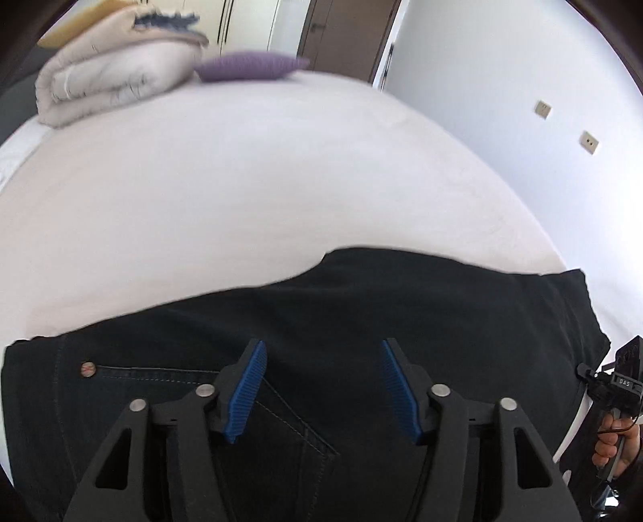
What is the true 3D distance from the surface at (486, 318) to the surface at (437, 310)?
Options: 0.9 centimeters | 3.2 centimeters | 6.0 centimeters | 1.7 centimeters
6.0 centimeters
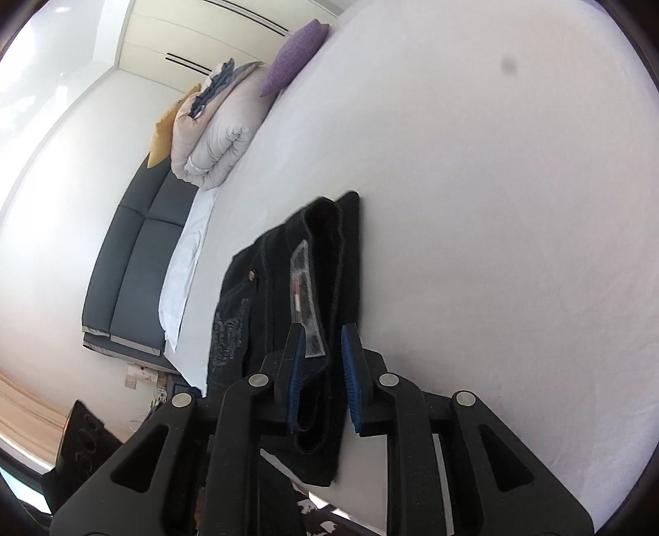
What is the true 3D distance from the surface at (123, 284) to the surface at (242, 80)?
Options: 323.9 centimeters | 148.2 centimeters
148.2 centimeters
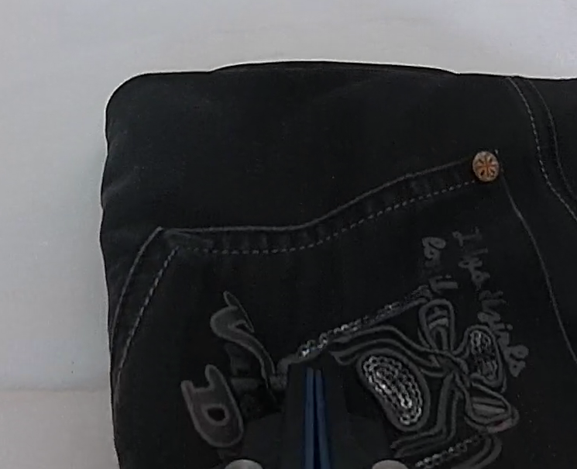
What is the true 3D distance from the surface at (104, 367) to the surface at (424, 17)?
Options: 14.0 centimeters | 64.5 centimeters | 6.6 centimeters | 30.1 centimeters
30.1 centimeters
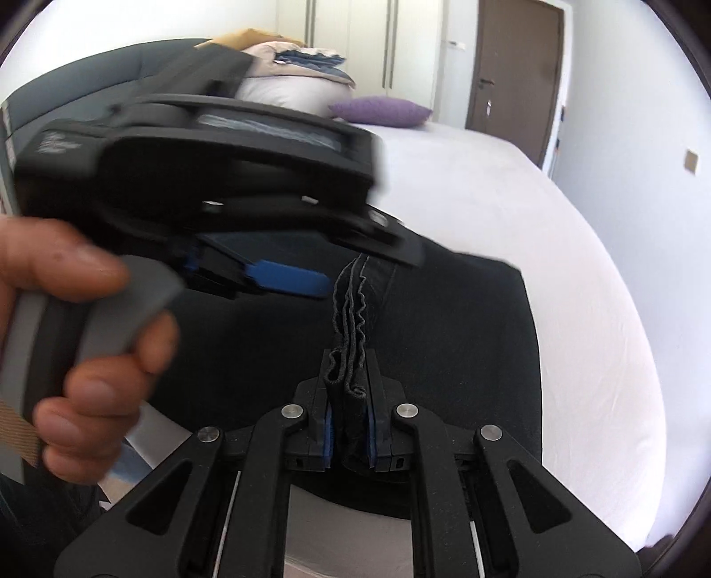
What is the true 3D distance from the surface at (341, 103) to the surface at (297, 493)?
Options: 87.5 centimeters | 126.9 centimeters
126.9 centimeters
